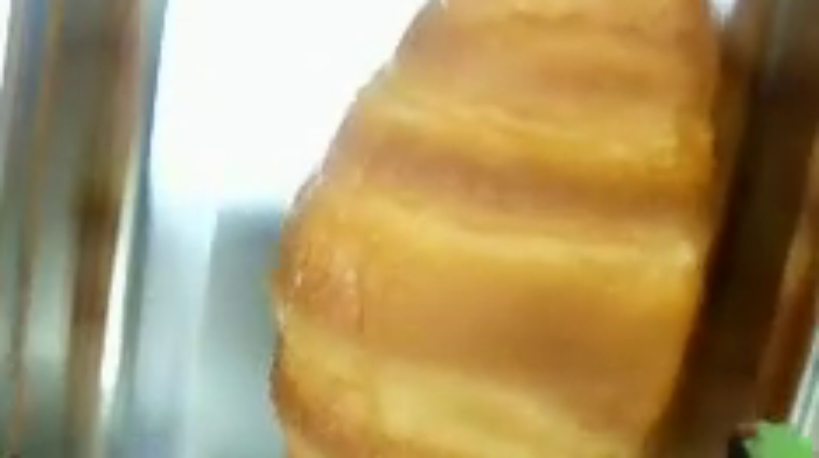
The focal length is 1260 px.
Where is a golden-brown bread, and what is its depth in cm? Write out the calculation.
Position in the image: (516, 246)
Opposite edges: (329, 148), (683, 361)
Size in the image = sqrt((683 - 329)^2 + (361 - 148)^2) = 413 px
Actual size ≈ 6.6 cm
Distance = focal length * actual size / size in the image = 1260 * 6.6 / 413 = 20.1 cm
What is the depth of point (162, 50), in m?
0.226
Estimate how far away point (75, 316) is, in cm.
22.5
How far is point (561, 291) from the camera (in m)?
0.184
